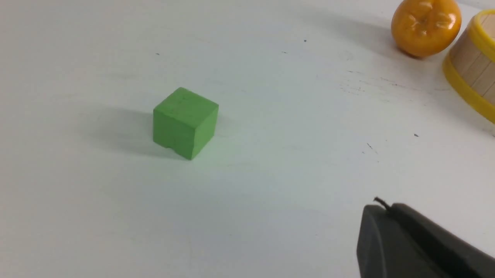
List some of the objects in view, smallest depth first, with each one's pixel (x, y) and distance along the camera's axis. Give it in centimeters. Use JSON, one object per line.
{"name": "green cube", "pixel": [185, 121], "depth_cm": 24.2}
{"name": "yellow wooden cylinder", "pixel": [469, 66], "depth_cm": 40.5}

